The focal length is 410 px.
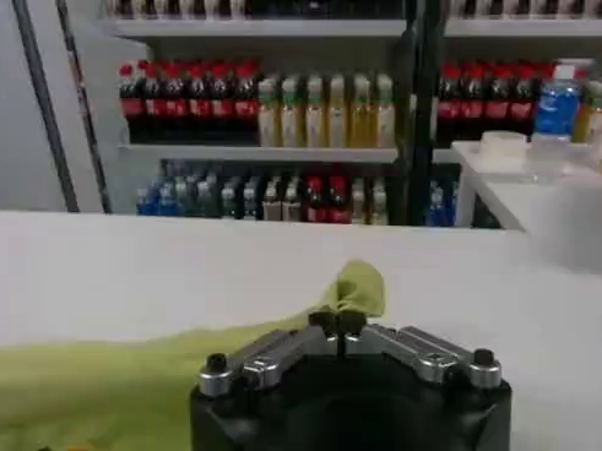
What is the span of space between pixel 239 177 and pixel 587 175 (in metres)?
1.089

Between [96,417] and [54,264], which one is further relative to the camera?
[54,264]

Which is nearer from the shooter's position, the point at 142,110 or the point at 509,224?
the point at 509,224

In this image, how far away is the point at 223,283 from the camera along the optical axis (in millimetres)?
440

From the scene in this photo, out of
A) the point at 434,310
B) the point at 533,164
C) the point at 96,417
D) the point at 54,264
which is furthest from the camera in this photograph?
the point at 533,164

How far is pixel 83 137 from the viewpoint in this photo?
201.4 cm

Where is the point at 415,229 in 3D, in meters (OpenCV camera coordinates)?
(0.159, 0.006, 0.558)

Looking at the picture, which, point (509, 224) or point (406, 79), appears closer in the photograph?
point (509, 224)

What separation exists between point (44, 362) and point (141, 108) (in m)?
1.170

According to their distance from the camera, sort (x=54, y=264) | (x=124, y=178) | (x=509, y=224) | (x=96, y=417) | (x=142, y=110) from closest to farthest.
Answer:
(x=96, y=417) < (x=54, y=264) < (x=509, y=224) < (x=142, y=110) < (x=124, y=178)

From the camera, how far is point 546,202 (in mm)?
645

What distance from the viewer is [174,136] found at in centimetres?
134.6

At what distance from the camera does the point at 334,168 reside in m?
1.463

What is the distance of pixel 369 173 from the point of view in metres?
1.470

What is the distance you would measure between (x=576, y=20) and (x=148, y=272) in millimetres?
1270

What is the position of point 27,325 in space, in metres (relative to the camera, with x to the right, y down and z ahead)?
(-0.250, 0.092, 0.384)

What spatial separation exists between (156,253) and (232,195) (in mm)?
873

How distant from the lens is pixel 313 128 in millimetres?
1258

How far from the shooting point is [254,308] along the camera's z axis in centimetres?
39.7

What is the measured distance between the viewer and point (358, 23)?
114.0 centimetres

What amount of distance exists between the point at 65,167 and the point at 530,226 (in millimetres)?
2160

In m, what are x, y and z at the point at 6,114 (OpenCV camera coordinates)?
(-1.401, -0.528, 2.023)

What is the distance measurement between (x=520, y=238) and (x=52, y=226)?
651mm
